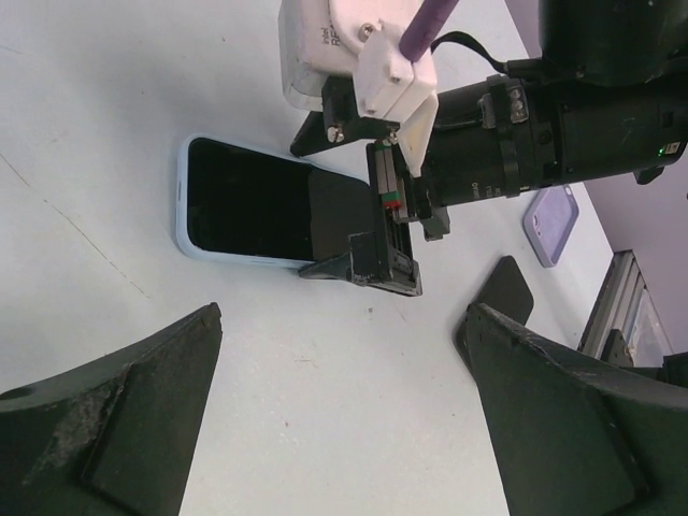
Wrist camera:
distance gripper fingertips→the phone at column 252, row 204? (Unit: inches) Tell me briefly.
It's 5.6 inches.
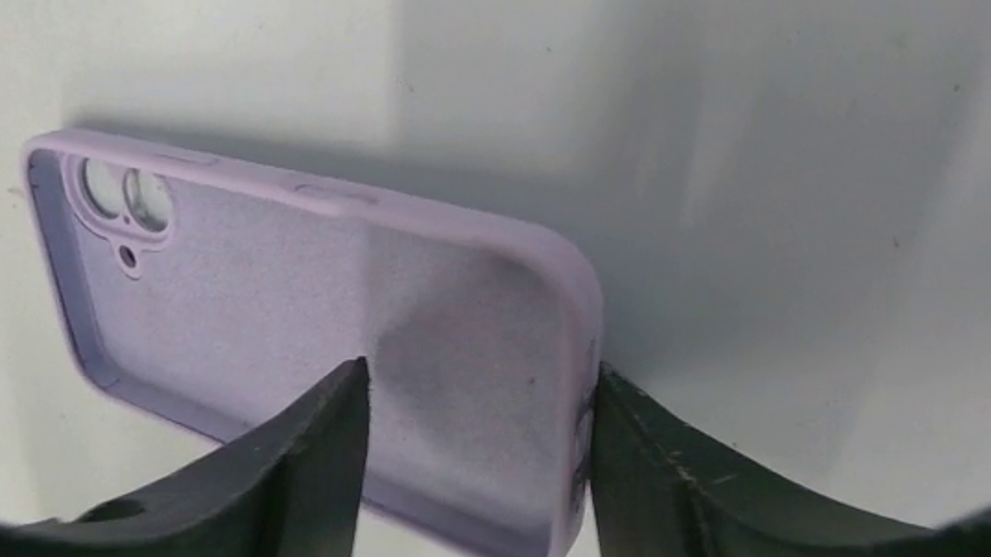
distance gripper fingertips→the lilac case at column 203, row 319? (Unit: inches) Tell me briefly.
It's 2.9 inches.
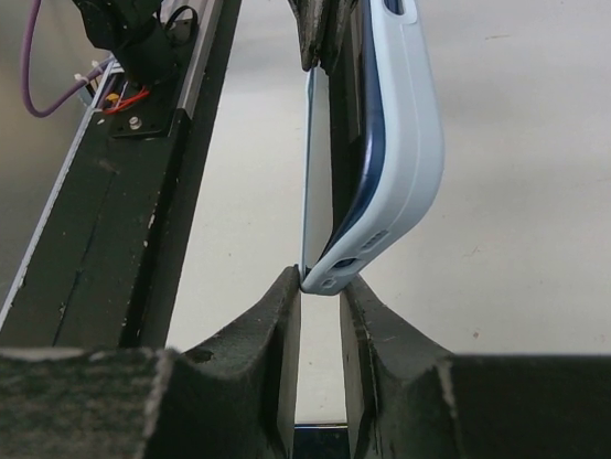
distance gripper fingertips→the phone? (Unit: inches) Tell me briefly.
It's 2.9 inches.
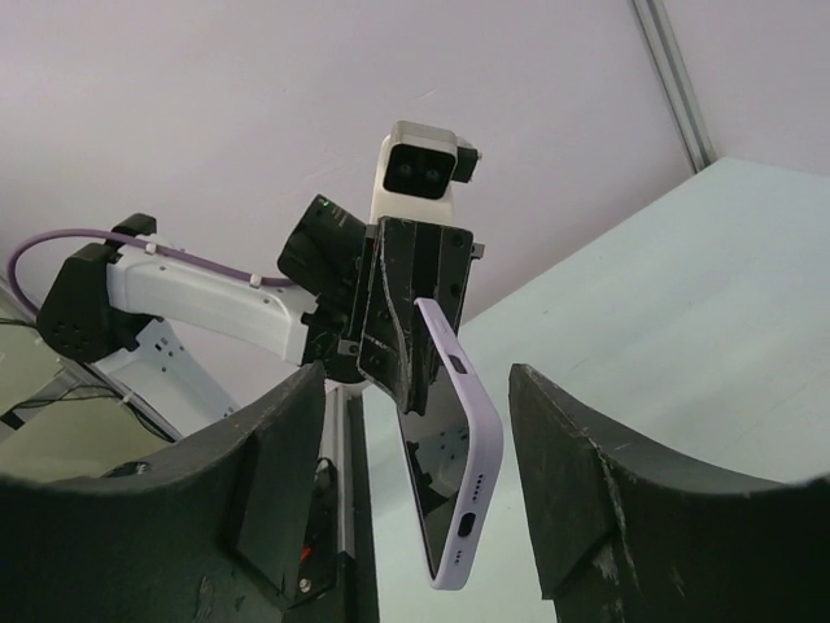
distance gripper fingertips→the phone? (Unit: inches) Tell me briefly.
It's 1.9 inches.
